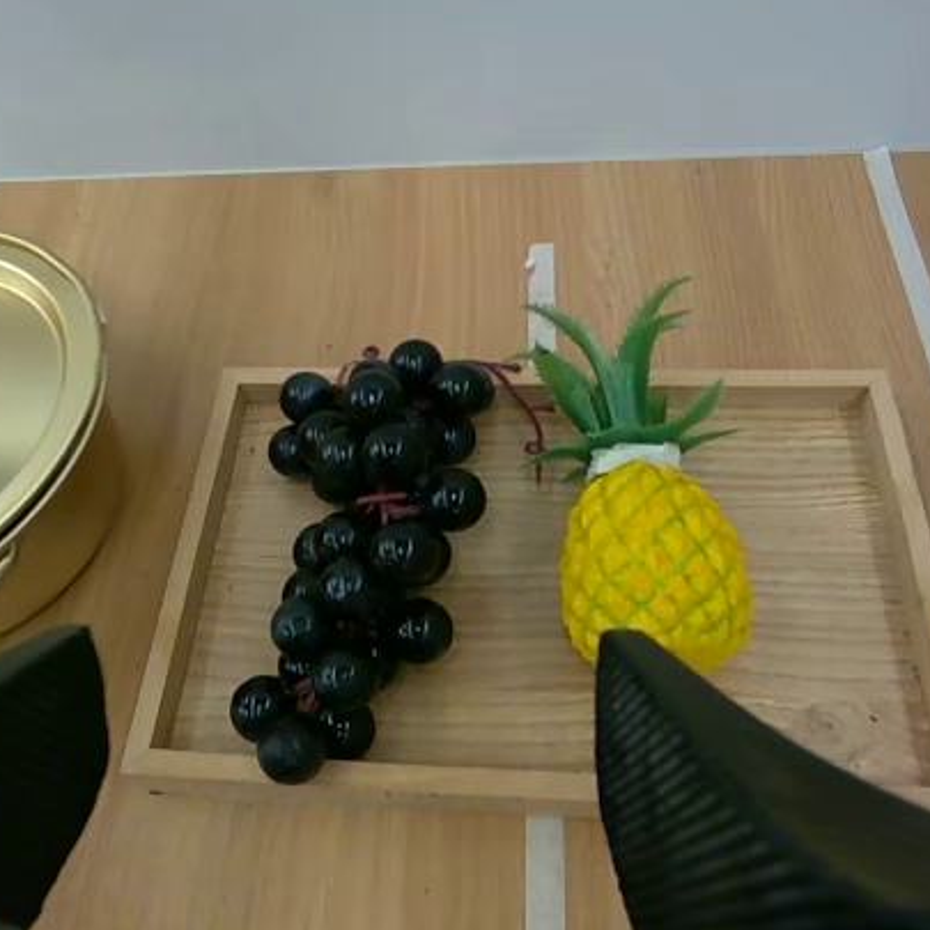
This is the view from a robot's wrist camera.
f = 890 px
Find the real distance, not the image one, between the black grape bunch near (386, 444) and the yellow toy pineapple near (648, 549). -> Approximately 3.4 inches
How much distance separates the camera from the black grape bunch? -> Approximately 11.1 inches
